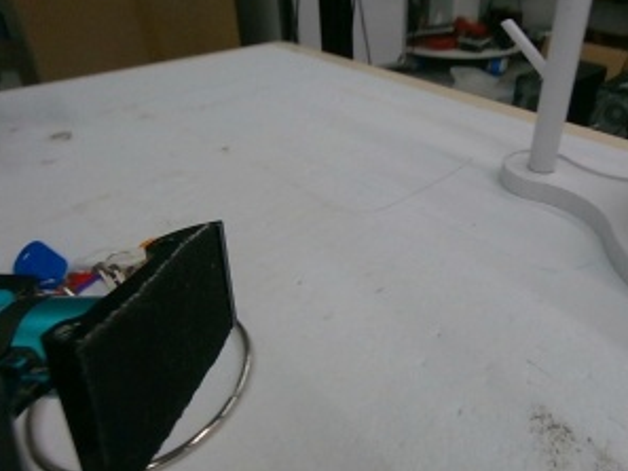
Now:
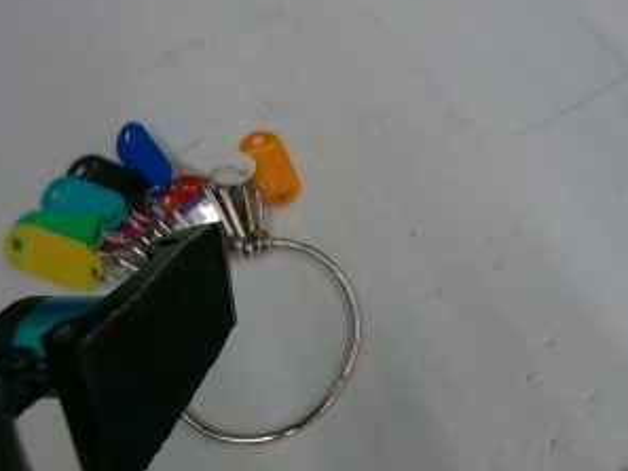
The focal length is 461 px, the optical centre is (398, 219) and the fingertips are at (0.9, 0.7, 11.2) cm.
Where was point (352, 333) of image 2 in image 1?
[244, 360]
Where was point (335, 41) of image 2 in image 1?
[226, 180]
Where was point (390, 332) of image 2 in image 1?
[283, 354]
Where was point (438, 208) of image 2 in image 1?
[321, 261]
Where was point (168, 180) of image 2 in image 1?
[61, 273]
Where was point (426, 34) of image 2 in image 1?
[301, 167]
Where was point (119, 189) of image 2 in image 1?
[8, 287]
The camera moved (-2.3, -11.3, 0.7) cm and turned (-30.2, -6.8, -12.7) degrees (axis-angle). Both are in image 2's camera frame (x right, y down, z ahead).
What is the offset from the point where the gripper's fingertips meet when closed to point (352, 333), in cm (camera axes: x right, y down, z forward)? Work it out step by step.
Same point in image 1: (244, 360)
Lens distortion: small
Without the rotation = (244, 360) rotated by (30.2, 6.8, 12.7) degrees = (304, 82)
Parallax in y = 82 - 333 = -251 px
Pixels from centre = 82 - 219 = -137 px
Depth = (focal length * move down - pixels from centre * move ahead) / parallax = (461 * (-11.3) - (-137) * 0.7) / (-251) = (-5209.3 - (-95.9)) / (-251) = -5113.4 / (-251) = 20.4 cm
Right of the camera = (x - centre x) * depth / focal length = (352 - 398) * 20.4 / 461 = -2.0 cm
Down from the camera = (y - centre y) * depth / focal length = (333 - 219) * 20.4 / 461 = 5.0 cm
From the fingertips = (right, down, depth) - fingertips = (-2.0, 5.0, 20.4) - (0.9, 0.7, 11.2) = (-2.9, 4.3, 9.2) cm
Between the fingers? no
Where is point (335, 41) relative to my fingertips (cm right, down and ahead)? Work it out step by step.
Same point in image 1: (226, 180)
Lens distortion: small
Without the rotation = (226, 180) rotated by (30.2, 6.8, 12.7) degrees = (300, -137)
Parallax in y = -137 - 41 = -178 px
Pixels from centre = -137 - 219 = -356 px
Depth = (focal length * move down - pixels from centre * move ahead) / parallax = (461 * (-11.3) - (-356) * 0.7) / (-178) = (-5209.3 - (-249.2)) / (-178) = -4960.1 / (-178) = 27.9 cm
Right of the camera = (x - centre x) * depth / focal length = (335 - 398) * 27.9 / 461 = -3.8 cm
Down from the camera = (y - centre y) * depth / focal length = (41 - 219) * 27.9 / 461 = -10.8 cm
From the fingertips = (right, down, depth) - fingertips = (-3.8, -10.8, 27.9) - (0.9, 0.7, 11.2) = (-4.7, -11.5, 16.7) cm
Between the fingers? no
